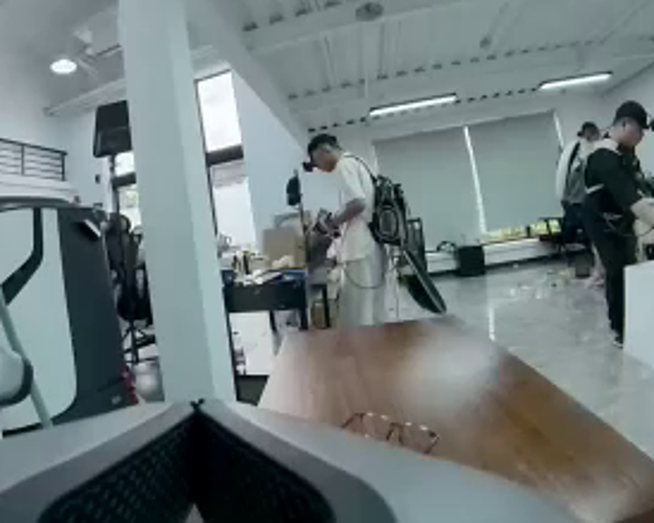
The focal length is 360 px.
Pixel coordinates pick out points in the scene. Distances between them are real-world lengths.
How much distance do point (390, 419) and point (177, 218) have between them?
40.18 inches

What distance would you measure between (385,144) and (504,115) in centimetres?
179.0

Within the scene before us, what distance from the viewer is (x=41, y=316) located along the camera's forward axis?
3.238 ft

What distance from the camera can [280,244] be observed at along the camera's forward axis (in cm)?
613.3

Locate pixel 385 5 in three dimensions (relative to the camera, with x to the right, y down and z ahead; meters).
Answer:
(0.602, -2.025, 2.628)

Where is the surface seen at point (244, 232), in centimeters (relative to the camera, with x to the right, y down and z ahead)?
(-154.1, -54.1, 675.7)

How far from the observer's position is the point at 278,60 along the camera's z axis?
3473 millimetres

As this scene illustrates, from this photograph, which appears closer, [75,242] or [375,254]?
[75,242]

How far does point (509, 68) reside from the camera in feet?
14.092

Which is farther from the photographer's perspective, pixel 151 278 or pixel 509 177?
pixel 509 177

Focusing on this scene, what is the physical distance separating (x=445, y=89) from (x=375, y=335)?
4525mm

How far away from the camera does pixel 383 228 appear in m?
2.165

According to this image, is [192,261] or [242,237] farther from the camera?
[242,237]

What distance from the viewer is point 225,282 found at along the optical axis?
1902mm

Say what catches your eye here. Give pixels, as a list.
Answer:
- glasses (395, 433)

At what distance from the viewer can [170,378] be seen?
135.6cm

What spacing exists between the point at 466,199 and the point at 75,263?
5.359 meters

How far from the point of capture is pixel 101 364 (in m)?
1.222
